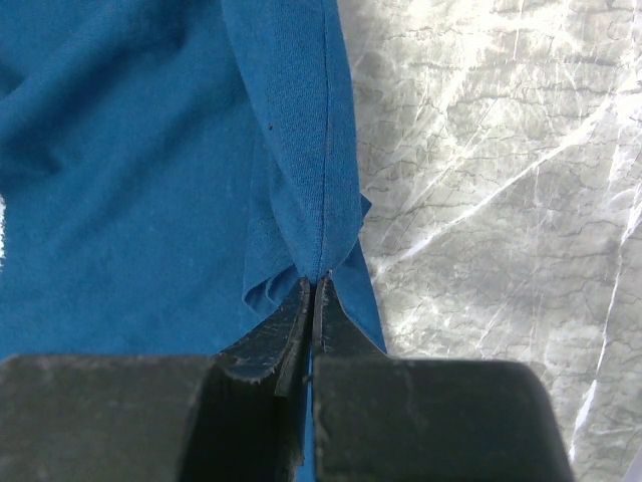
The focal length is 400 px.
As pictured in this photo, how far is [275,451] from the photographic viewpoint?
0.064 m

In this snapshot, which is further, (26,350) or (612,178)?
(26,350)

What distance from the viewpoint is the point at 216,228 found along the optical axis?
21.1cm

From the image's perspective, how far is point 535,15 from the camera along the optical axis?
18.1 cm

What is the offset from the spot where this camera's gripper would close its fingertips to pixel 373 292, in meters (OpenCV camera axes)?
(0.029, 0.010, 0.063)

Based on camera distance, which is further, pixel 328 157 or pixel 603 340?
pixel 603 340

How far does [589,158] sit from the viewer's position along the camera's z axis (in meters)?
0.192

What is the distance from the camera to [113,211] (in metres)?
0.212

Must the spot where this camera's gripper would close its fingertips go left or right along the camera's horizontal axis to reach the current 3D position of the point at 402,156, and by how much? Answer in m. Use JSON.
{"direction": "right", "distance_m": 0.043}

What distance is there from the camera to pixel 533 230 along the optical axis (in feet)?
0.664

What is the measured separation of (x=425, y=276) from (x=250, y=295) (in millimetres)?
94

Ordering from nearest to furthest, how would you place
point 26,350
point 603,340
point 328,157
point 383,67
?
point 328,157, point 383,67, point 603,340, point 26,350

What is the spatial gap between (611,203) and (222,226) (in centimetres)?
19.9

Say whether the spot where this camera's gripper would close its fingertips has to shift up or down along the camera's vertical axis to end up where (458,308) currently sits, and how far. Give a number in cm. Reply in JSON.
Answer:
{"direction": "down", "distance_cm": 2.0}

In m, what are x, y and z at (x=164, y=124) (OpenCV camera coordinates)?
(-0.082, -0.057, 0.196)

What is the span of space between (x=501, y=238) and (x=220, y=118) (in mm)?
156

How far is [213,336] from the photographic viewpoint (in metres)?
0.227

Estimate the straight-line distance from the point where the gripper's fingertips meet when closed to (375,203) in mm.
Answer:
74

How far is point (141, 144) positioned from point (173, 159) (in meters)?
0.016

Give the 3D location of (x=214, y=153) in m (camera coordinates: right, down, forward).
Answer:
(-0.058, -0.044, 0.201)

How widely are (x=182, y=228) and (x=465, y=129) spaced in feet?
0.511

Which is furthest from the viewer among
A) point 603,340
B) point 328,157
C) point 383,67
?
point 603,340

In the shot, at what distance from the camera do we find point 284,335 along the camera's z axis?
9.0cm

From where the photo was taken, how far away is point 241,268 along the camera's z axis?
0.706 feet

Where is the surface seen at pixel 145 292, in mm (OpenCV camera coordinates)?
(-104, 31, 223)

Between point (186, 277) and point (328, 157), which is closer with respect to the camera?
point (328, 157)

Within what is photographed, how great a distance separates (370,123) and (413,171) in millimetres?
33
